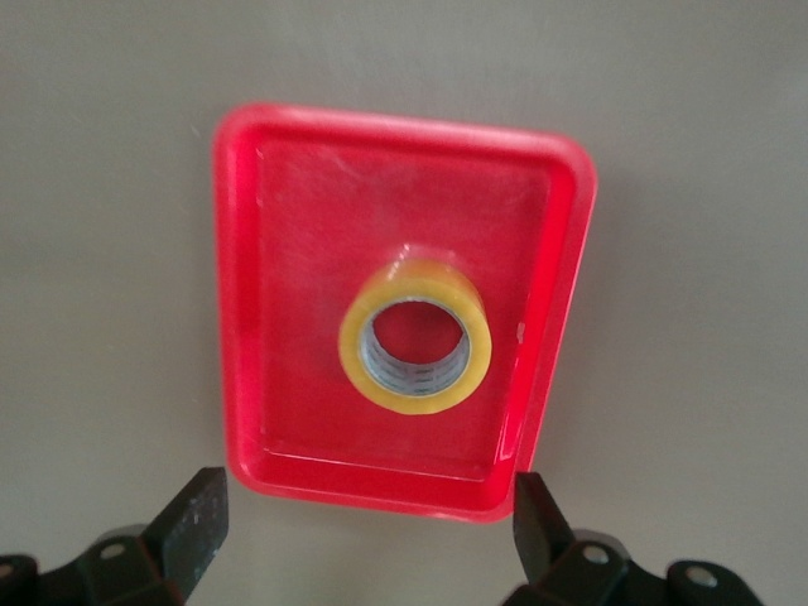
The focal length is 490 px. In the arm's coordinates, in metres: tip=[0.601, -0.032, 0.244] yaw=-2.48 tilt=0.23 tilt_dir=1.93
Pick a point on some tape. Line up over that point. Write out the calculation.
Tape: pixel (408, 388)
Spot straight below the gripper: (407, 298)
Error right in the image ≈ -0.001 m
Error up in the image ≈ -0.079 m
Image right, in the arm's axes = (cos(yaw), sin(yaw)) = (cos(-2.48), sin(-2.48)) = (-0.789, -0.614)
Image up, in the arm's axes = (-sin(yaw), cos(yaw)) = (0.614, -0.789)
Move = error right × image right + error up × image up = -0.001 × (-0.789, -0.614) + (-0.079) × (0.614, -0.789) = (-0.048, 0.063) m
Target = tip + move = (0.601, -0.032) + (-0.048, 0.063) = (0.553, 0.031) m
Length of the move = √((-0.048)² + 0.063²) = 0.079 m
Lined up before the move (within 0.02 m)? 0.079 ≥ 0.02, so no
